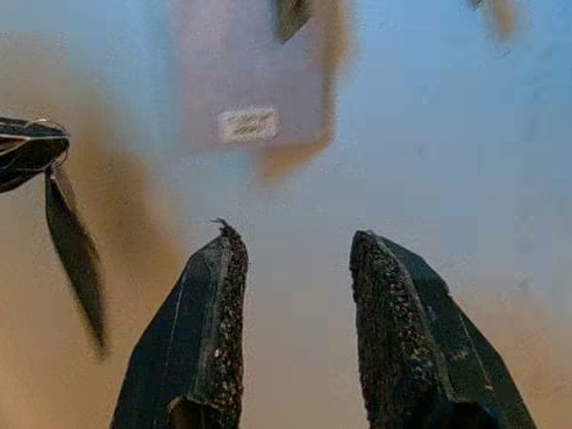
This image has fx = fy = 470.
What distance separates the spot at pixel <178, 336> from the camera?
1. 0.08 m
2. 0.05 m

1. 0.08 m

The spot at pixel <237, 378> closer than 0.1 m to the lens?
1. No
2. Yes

2. Yes

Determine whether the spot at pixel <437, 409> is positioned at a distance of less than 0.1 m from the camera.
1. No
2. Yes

2. Yes

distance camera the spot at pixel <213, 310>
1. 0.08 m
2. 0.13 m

1. 0.08 m

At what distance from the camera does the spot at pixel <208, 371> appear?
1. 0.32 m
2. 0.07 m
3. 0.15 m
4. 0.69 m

2. 0.07 m

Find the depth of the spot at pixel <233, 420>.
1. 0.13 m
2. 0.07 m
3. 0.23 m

2. 0.07 m

